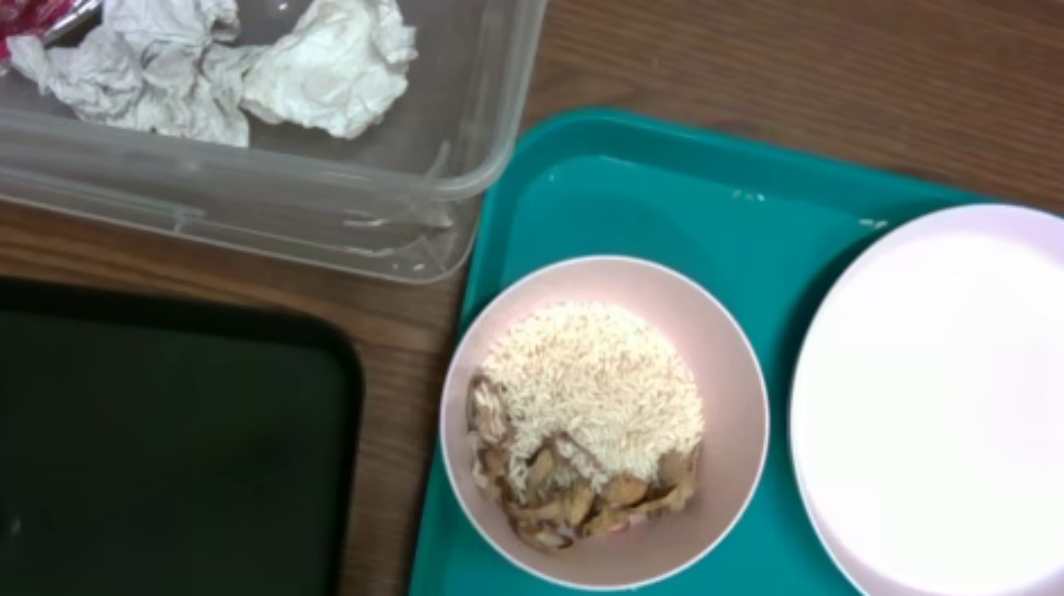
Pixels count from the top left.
Input: I'm about to grab the bowl at (620, 561). How wide is it? [cm]
Output: 12.0 cm
Input: hey which is further back, the bowl at (620, 561) or the teal tray
Output: the teal tray
